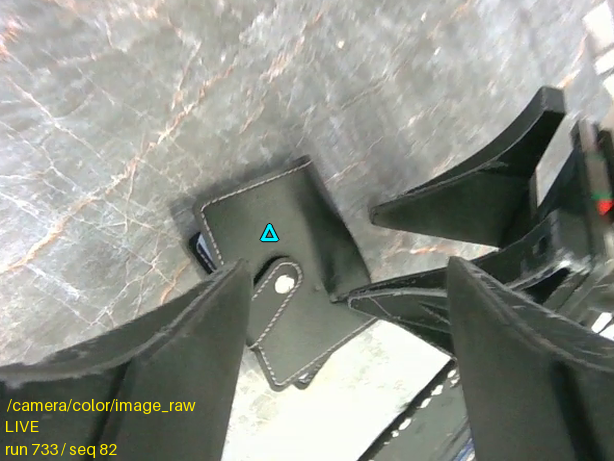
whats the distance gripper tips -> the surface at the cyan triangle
~8.2 centimetres

